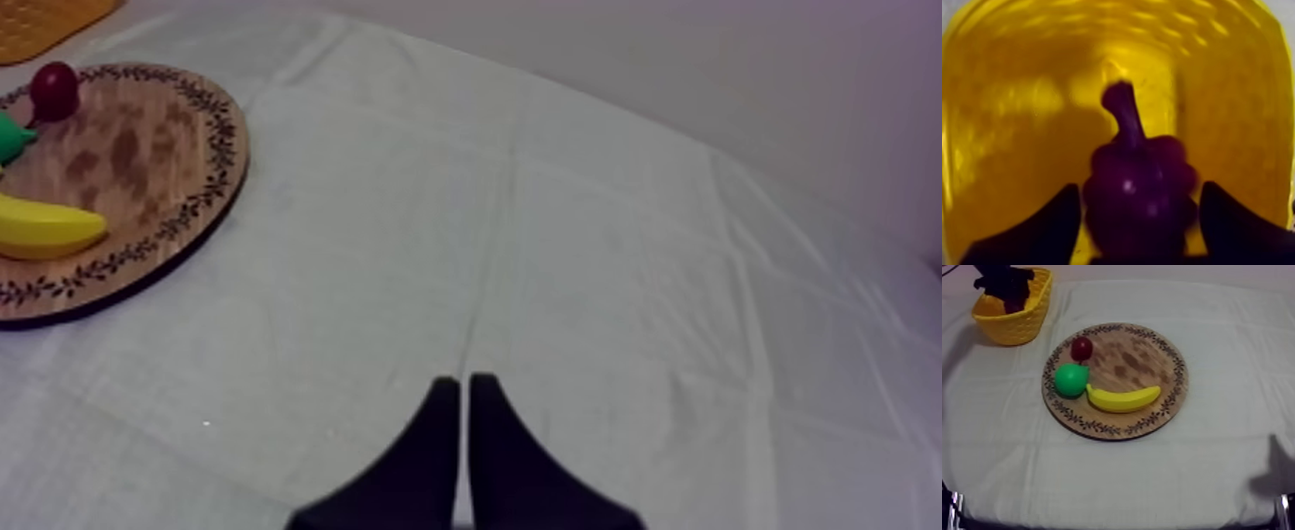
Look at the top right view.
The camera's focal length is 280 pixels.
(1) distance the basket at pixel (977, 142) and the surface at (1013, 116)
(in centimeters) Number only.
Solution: 5.1
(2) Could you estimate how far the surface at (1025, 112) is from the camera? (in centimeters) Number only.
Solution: 22.0
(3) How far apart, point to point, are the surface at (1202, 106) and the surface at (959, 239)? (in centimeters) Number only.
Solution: 19.4
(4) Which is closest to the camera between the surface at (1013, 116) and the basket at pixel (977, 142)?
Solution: basket at pixel (977, 142)
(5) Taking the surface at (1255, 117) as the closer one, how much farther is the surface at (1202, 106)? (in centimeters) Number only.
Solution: 5.9
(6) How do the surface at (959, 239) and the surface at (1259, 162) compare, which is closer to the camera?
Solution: surface at (959, 239)
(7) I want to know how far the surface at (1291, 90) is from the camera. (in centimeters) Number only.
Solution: 12.5
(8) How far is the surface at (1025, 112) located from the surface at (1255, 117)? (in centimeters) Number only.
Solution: 17.2
